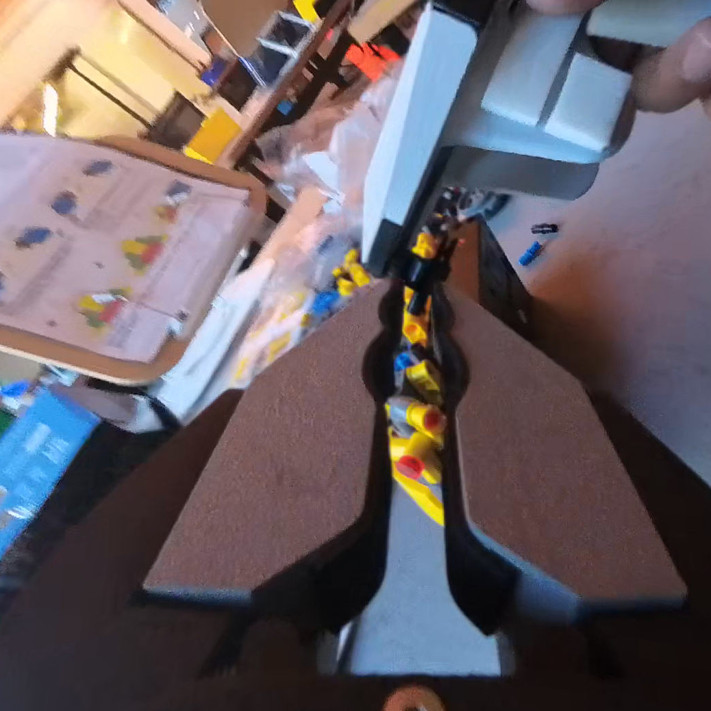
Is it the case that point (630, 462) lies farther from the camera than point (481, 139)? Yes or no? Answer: no
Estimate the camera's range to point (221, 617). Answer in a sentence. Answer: From where the picture was taken, point (221, 617) is about 6.6 centimeters away.
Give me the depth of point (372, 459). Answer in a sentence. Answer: Point (372, 459) is at a depth of 8.2 centimeters.
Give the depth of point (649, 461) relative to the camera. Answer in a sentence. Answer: Point (649, 461) lies at roughly 7.7 centimeters from the camera.
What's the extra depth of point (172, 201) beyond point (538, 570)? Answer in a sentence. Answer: Compared with point (538, 570), point (172, 201) is farther from the lens by 63.7 centimeters.
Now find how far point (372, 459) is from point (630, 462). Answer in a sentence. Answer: As the crow flies, point (630, 462) to point (372, 459) is 3.8 centimeters.
